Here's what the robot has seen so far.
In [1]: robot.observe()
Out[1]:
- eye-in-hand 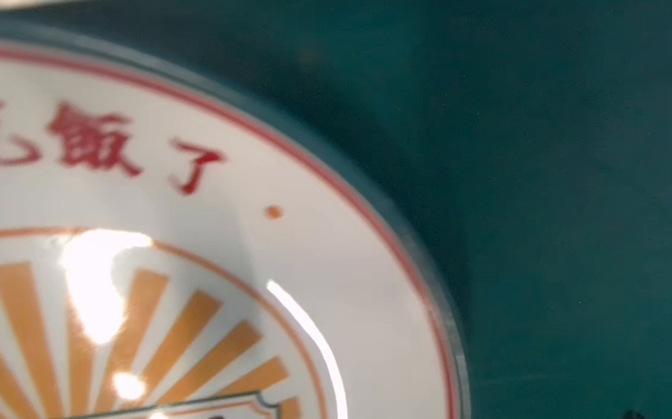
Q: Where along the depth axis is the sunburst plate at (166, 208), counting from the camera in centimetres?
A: 10.4 cm
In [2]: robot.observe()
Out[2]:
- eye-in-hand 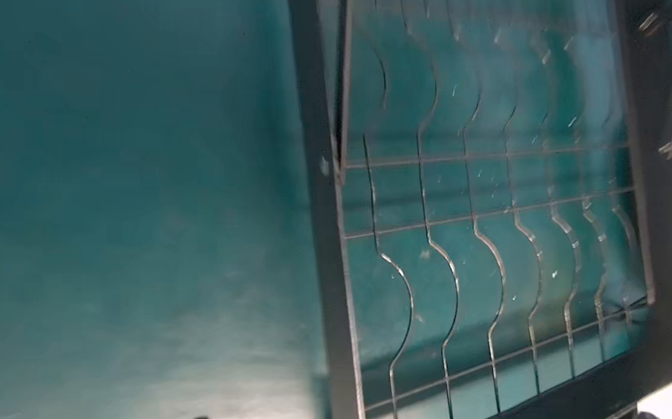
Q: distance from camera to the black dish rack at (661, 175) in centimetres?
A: 27.9 cm
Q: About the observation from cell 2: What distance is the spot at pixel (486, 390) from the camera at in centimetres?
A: 26.8 cm
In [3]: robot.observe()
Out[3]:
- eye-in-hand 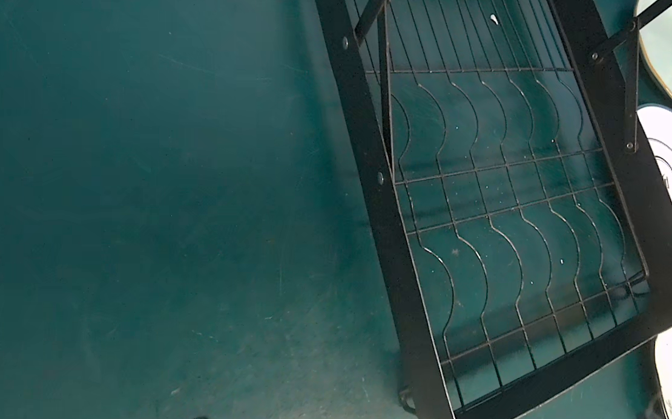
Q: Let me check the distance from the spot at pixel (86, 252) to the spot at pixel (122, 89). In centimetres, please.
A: 9.8 cm
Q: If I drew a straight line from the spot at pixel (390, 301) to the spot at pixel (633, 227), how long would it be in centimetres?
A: 26.8 cm
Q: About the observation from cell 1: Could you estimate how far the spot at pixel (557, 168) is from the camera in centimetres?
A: 12.4 cm
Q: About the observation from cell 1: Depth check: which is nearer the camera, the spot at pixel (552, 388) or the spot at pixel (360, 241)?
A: the spot at pixel (360, 241)
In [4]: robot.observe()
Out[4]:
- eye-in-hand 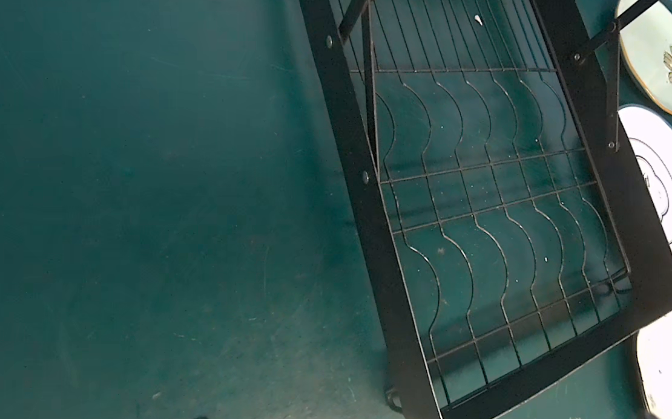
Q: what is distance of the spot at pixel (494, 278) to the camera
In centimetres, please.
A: 33.3 cm
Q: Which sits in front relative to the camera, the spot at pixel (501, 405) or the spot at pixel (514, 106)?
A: the spot at pixel (501, 405)
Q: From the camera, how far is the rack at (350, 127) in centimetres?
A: 27.6 cm
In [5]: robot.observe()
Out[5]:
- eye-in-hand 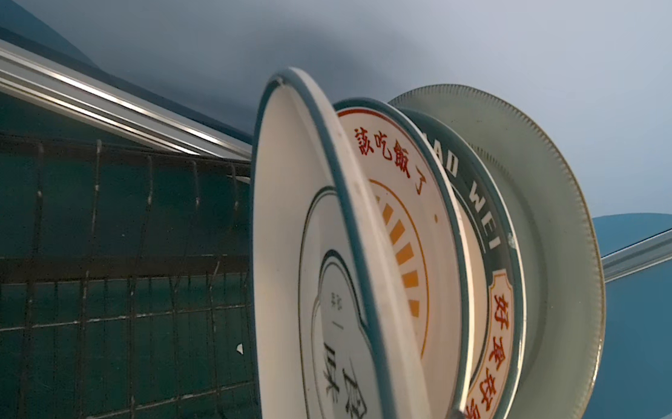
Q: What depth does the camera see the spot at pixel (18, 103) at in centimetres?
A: 47.8 cm
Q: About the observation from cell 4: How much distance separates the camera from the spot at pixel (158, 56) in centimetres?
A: 30.3 cm
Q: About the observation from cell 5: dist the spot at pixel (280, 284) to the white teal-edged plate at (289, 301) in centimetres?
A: 1.0 cm
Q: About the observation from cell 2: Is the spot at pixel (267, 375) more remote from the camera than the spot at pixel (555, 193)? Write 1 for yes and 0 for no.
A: 0
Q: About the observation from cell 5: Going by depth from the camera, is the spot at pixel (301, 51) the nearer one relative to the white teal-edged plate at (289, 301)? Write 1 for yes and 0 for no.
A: 0
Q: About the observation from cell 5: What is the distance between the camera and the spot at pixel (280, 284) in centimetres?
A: 20.9 cm
